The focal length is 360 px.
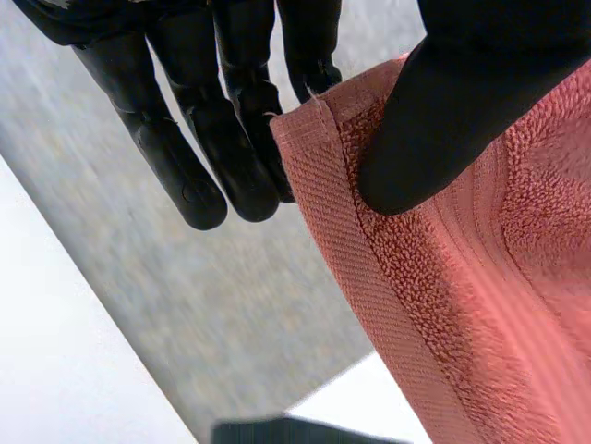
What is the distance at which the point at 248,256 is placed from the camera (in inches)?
27.09

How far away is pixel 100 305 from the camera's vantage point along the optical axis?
2.074ft

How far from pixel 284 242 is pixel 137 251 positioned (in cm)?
26.9

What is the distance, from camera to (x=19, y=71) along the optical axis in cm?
59.2

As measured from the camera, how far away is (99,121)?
619 mm

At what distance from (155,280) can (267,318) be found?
8.64 inches

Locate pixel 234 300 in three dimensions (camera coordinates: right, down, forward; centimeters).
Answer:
(-11.8, 14.2, 68.7)

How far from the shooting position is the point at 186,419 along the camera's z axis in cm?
68.2

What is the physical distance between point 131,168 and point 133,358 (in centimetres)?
33.7

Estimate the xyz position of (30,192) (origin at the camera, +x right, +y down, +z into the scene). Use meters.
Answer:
(-0.448, -0.054, 0.604)

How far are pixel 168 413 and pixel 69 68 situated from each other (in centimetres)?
62.5

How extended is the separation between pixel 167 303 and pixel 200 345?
3.96 inches

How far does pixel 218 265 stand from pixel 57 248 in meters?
0.270

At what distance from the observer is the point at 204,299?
677 millimetres

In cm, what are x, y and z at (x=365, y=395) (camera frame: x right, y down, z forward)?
(12.4, 30.7, 65.0)

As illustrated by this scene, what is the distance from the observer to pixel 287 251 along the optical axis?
0.700 metres

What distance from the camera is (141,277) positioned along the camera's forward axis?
65.4 cm

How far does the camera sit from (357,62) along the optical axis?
2.320 ft
